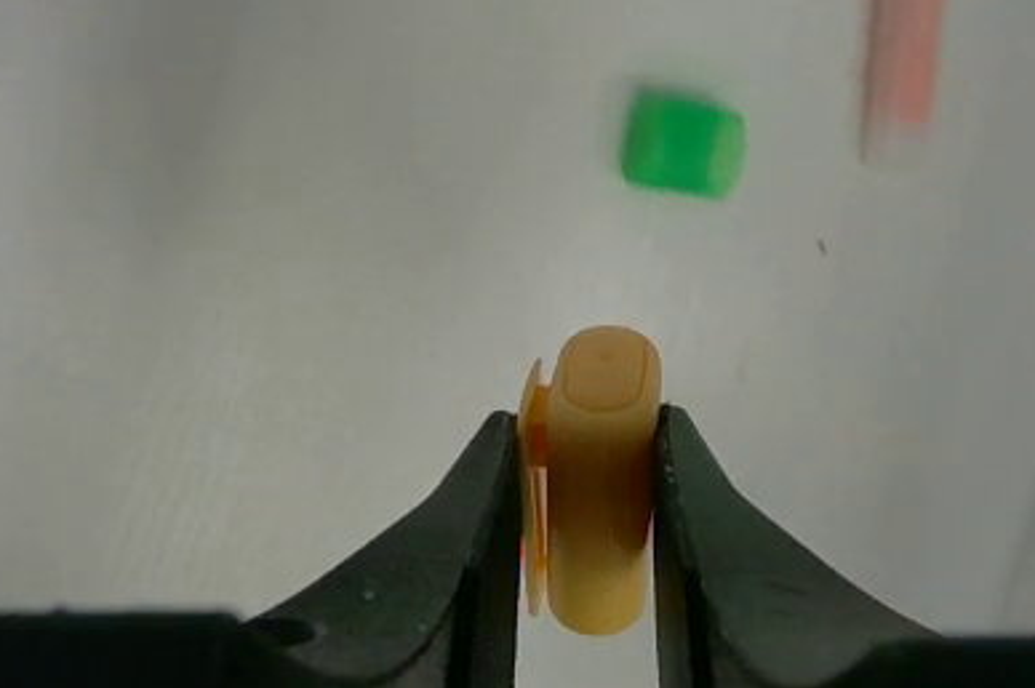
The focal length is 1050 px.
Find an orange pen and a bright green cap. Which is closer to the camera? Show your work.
Orange pen: pixel (902, 73), depth ≈ 34.2 cm
Bright green cap: pixel (681, 140), depth ≈ 28.9 cm
Compare the depths: 28.9 < 34.2
Closer: bright green cap
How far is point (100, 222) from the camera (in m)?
0.226
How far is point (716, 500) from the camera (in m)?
0.107
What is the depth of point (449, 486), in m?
0.112
